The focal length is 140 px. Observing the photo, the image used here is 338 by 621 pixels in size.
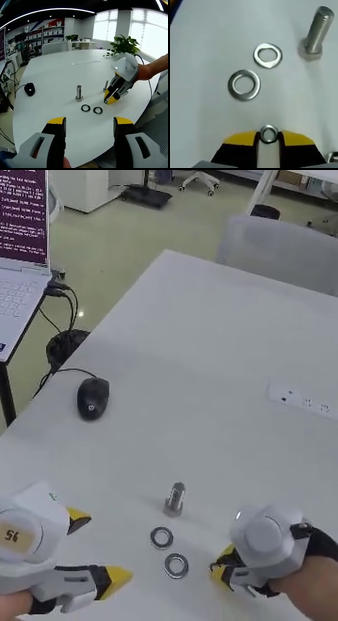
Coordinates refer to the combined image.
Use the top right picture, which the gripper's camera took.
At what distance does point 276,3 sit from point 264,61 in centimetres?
13.2

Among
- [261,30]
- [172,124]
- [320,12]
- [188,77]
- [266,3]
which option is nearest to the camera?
[320,12]

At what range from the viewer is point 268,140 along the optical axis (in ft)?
0.409

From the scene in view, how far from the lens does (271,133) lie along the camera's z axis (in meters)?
0.128

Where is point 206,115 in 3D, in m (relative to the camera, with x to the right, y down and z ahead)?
(-0.053, 0.035, 0.139)

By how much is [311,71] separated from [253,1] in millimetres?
168

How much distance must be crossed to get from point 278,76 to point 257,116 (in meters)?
0.051

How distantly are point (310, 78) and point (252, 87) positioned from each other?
0.068 meters

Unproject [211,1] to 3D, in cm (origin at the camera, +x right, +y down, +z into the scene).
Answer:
(-9.2, -16.8, 23.1)

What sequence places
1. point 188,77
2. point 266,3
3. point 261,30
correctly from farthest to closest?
point 266,3 → point 261,30 → point 188,77

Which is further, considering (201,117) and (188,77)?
(188,77)

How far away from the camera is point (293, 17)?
7.56 inches

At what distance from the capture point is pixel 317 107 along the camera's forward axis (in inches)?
5.24

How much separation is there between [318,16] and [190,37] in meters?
0.183

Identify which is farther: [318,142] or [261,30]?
[261,30]

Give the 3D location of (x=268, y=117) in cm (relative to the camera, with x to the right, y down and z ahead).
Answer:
(1.4, 3.5, 13.4)

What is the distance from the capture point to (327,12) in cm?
10.0

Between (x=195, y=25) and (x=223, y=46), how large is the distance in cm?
8.2

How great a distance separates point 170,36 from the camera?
198 mm

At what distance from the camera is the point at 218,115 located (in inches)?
5.46

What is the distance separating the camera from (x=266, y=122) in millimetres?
133

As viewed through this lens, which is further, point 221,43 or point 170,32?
point 170,32

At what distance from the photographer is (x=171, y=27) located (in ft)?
0.684
